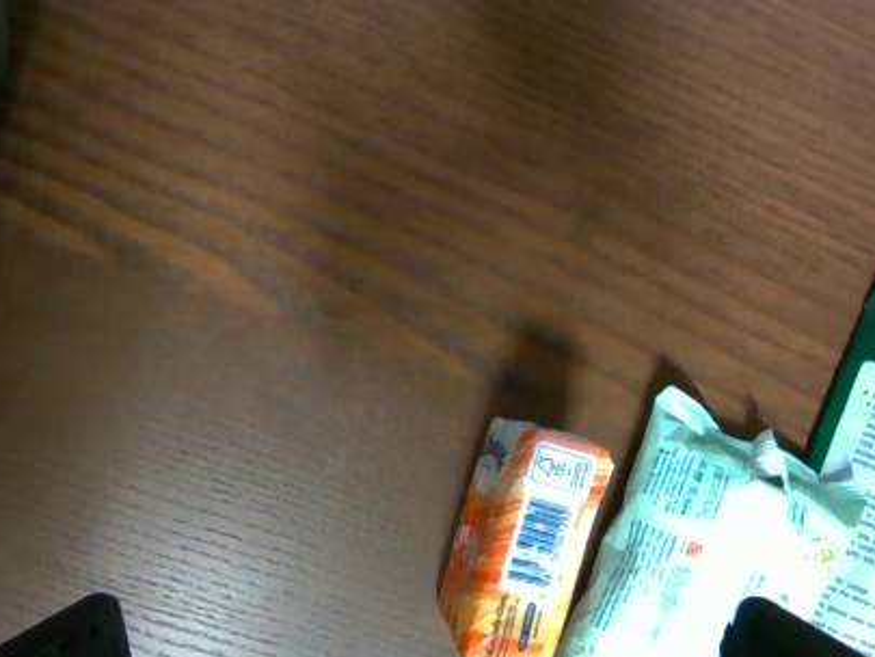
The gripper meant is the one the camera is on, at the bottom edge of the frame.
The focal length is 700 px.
Prompt: Which direction, left or right, aligns the end effector with the small orange box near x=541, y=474?
Response: Right

Prompt: How far is the fingertip position from the pale green pouch?
Response: 17.5 cm

Prompt: Forward distance along the gripper's axis, fingertips to the small orange box?
Response: 10.1 cm

